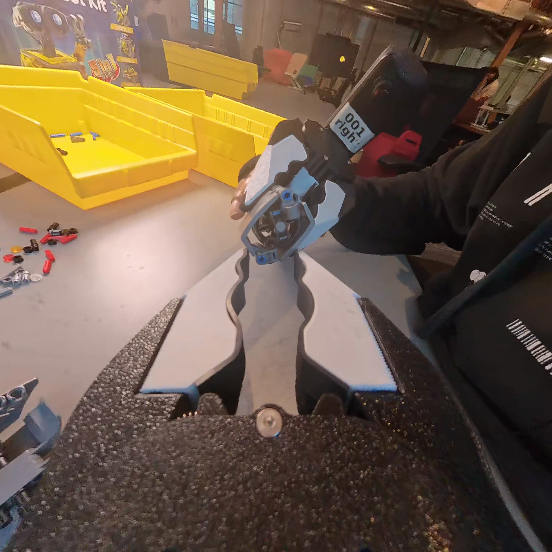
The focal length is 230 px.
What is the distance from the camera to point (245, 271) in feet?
0.41

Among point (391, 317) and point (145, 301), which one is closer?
point (145, 301)

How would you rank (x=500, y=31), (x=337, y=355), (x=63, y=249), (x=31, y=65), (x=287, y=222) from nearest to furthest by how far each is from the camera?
1. (x=337, y=355)
2. (x=287, y=222)
3. (x=63, y=249)
4. (x=31, y=65)
5. (x=500, y=31)

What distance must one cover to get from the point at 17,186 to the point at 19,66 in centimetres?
24.6

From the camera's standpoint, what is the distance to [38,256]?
240mm

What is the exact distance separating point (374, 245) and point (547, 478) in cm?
28.8

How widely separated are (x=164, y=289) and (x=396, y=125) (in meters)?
1.26

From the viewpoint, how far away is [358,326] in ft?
0.27

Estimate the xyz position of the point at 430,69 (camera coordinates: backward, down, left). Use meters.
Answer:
(-1.028, -0.917, -0.686)

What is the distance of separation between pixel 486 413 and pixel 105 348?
12.60 inches

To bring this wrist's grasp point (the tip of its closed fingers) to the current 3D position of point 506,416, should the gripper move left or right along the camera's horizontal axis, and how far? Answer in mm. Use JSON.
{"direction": "right", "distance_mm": 177}

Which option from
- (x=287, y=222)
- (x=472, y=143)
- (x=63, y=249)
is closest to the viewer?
(x=287, y=222)

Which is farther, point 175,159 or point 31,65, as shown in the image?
point 31,65

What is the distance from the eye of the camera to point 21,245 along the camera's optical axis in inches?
9.67

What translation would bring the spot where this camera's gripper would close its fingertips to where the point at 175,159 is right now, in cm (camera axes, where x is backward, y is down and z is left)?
(-21.4, -17.0, 16.0)

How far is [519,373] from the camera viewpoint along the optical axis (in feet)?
0.55

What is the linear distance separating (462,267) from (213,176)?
42.6 cm

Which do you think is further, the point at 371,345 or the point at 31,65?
the point at 31,65

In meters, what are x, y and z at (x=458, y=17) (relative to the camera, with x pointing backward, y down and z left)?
(-4.324, -4.818, -3.417)

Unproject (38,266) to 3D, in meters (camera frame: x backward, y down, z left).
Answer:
(-0.232, -0.010, 0.238)

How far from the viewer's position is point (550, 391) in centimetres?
15.1

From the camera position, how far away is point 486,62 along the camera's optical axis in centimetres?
461.1

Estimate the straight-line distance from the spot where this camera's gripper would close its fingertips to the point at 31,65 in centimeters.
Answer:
59.1

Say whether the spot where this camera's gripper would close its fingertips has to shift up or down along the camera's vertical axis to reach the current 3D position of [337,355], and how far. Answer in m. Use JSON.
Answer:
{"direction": "down", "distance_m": 0.039}

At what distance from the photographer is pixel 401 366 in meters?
0.07

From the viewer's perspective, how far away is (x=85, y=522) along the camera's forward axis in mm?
39

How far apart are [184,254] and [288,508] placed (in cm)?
28.2
